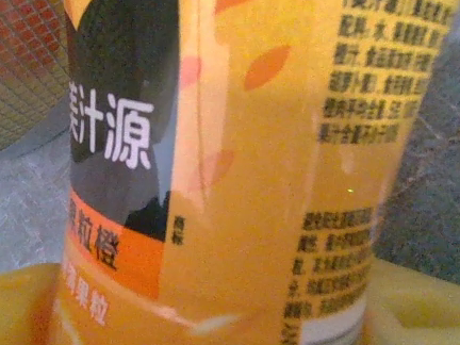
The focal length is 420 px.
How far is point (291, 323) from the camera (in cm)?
5.4
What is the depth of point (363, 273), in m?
0.06
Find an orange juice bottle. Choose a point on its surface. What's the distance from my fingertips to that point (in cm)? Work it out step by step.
Where the fingertips would meet: pixel (183, 270), depth ≈ 9.4 cm
Orange juice bottle: pixel (262, 6), depth ≈ 4.7 cm
Forward = object depth - fingertip depth = 4.7 - 9.4 = -4.7 cm
Right of the fingertips ≈ 0.8 cm
Down from the fingertips ≈ -4.7 cm
Total distance = sqrt(forward^2 + right^2 + down^2) = sqrt((-4.7)^2 + 0.8^2 + (-4.7)^2) = 6.7 cm
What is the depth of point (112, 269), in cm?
5.8
